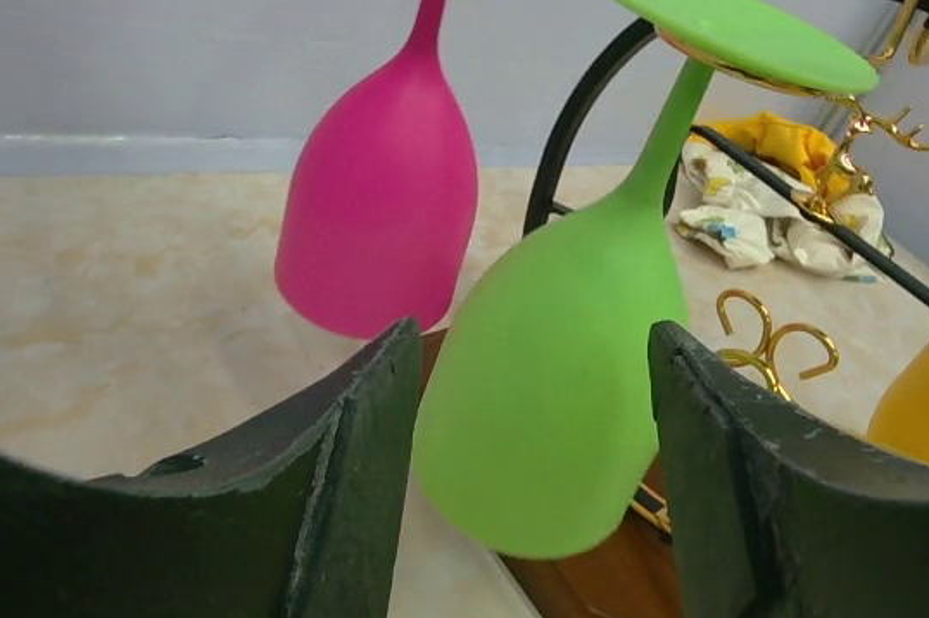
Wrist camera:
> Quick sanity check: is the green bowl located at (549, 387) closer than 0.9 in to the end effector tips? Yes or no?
no
